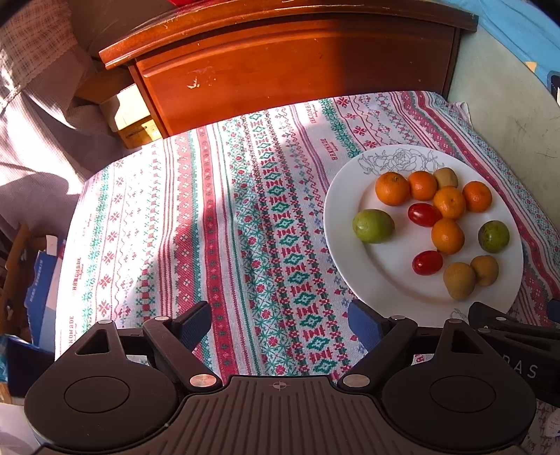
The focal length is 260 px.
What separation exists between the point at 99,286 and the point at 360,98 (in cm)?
38.6

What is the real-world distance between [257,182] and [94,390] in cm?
22.9

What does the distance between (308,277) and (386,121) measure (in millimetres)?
228

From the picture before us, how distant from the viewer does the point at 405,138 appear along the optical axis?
0.273 m

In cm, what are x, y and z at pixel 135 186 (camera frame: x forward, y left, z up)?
(28.5, 18.1, 6.9)

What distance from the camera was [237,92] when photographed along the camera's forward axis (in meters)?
0.289

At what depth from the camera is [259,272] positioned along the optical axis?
8.35 inches

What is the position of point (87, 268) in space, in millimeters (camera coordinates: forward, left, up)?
(235, 218, -30)

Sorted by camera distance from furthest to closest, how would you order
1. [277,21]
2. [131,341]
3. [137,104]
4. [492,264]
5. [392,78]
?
[137,104] → [392,78] → [277,21] → [492,264] → [131,341]

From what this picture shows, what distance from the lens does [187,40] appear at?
0.215 meters

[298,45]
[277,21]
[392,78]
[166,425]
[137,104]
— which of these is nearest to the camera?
[166,425]

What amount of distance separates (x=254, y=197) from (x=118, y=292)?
164 mm

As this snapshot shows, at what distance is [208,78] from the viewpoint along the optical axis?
0.264 m

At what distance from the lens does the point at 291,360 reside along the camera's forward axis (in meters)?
0.173

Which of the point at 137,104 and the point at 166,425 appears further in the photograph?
the point at 137,104

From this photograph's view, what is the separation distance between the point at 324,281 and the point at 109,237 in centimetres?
23.9

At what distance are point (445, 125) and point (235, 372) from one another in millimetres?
376

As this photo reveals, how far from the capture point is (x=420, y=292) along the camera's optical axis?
180 millimetres

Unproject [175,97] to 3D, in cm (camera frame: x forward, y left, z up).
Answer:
(27.7, 13.5, 18.4)

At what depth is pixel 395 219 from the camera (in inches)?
8.48

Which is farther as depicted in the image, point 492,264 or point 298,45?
point 298,45

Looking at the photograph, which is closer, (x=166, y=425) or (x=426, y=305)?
(x=166, y=425)

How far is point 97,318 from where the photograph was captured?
8.04 inches
